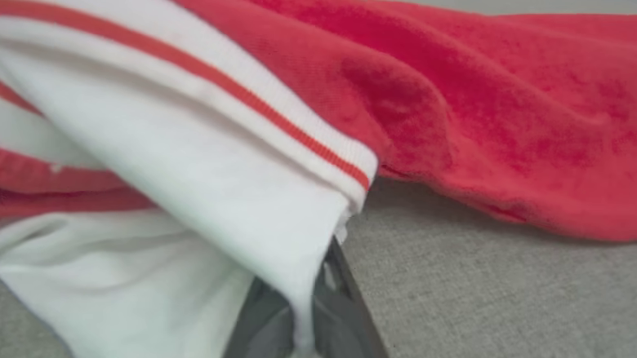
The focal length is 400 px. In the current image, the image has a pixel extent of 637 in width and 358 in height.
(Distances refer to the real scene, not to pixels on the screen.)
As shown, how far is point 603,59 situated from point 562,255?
0.303ft

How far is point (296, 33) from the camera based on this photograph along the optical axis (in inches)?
3.86

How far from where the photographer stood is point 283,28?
9.7 centimetres

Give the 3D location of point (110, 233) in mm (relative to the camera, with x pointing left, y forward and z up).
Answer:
(56, 105, -15)

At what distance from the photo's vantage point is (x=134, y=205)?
0.108 meters

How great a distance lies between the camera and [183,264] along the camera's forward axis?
105 millimetres

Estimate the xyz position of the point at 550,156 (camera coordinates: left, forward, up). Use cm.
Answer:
(-8.8, 15.4, 0.8)

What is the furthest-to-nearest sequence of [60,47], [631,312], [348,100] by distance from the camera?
[631,312], [348,100], [60,47]

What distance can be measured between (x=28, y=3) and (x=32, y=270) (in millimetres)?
66

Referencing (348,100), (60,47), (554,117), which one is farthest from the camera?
(554,117)

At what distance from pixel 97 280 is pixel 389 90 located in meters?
0.093

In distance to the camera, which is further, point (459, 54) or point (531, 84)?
point (531, 84)

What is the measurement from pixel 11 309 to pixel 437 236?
0.125 metres

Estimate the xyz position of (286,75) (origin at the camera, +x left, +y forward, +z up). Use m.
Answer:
(0.008, 0.096, 0.024)

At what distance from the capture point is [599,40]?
0.178 meters

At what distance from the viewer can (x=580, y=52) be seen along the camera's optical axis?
0.562 feet

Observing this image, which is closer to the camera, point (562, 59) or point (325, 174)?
point (325, 174)

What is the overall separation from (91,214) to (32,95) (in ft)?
0.114

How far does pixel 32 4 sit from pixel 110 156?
0.034m

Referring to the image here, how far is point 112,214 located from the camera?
0.347 feet

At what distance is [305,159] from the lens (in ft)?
0.302

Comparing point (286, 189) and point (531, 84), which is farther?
point (531, 84)

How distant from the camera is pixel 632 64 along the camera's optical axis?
17.5 cm
